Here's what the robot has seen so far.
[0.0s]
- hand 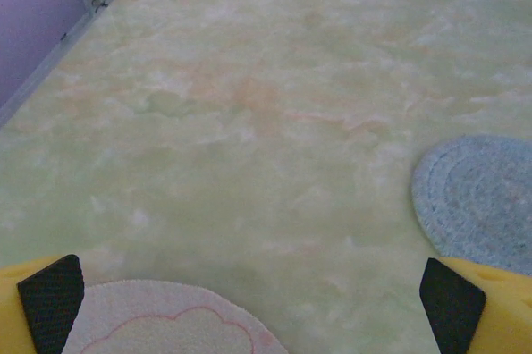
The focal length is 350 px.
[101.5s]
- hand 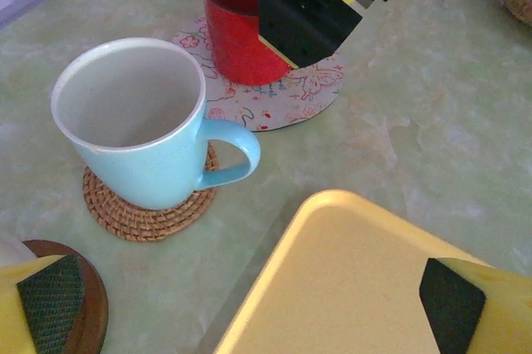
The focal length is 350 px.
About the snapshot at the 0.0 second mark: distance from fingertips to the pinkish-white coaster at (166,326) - 0.092 meters.
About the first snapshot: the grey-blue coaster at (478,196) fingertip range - 0.162 meters.
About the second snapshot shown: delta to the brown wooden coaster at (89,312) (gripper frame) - Left: 0.102 meters, then down: 0.130 meters, then forward: 0.070 meters.
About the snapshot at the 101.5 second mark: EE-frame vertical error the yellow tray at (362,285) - Down: 0.130 meters.
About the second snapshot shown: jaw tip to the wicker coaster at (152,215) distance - 0.184 meters.
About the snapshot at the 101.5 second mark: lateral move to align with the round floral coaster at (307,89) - Right: 0.054 meters.
